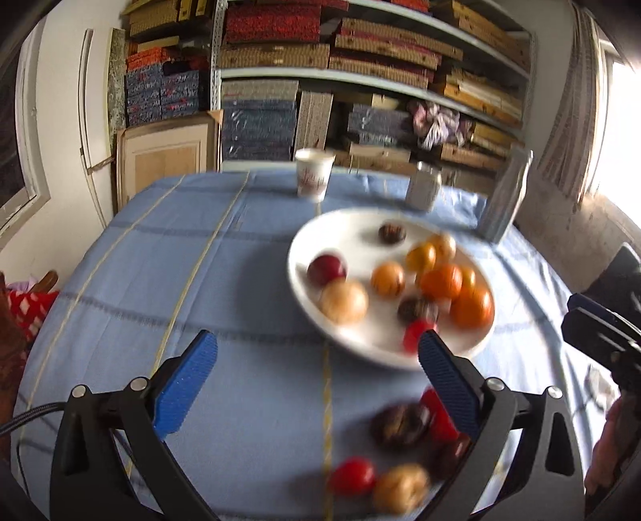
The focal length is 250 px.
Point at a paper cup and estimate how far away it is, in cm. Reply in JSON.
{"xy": [315, 163], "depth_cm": 40.1}
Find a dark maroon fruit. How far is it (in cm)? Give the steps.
Position in the image: (325, 268)
Opposite edges: (308, 276), (342, 263)
Size in the image = sqrt((342 - 308)**2 + (276 - 263)**2) = 36 px
Physical size ~ 3.8 cm
Distance = focal length * physical size / size in the image = 250 * 3.8 / 36 = 26.4 cm
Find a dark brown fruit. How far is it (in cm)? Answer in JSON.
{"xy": [399, 426], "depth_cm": 14.8}
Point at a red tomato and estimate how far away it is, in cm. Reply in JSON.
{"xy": [415, 326], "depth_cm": 20.5}
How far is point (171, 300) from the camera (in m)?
0.24
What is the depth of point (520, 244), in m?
0.42
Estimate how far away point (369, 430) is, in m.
0.16
